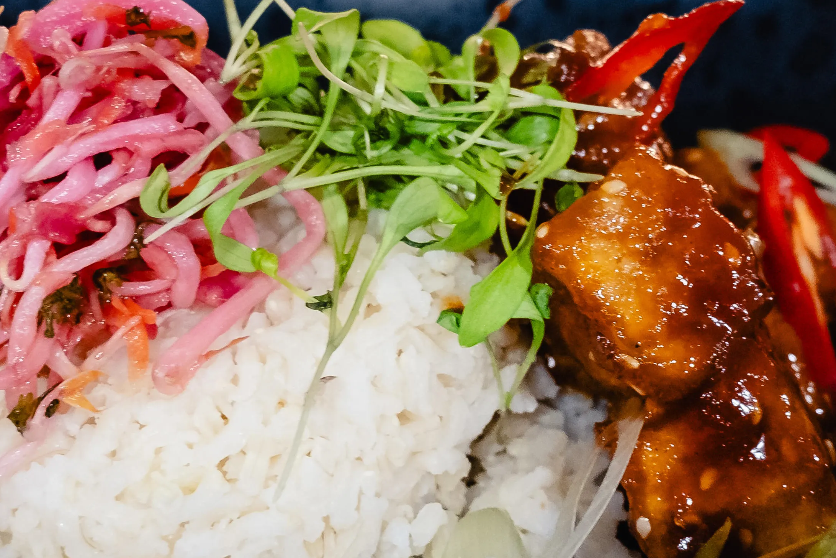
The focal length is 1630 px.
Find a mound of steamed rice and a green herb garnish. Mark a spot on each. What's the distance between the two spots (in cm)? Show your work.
Mound of steamed rice: at (216, 473), depth ≈ 21.1 cm
Green herb garnish: at (386, 142), depth ≈ 22.1 cm
Gap across the image ≈ 4.9 cm
Depth gap = 22.1 − 21.1 = 1.0 cm
Straight-line distance = √(gap across the image² + depth gap²) = √(4.9² + 1.0²) = 5.0 cm
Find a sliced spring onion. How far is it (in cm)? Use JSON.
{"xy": [824, 552], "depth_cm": 19.4}
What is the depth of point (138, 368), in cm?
20.7
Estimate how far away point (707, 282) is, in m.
0.20
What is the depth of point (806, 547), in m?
0.19
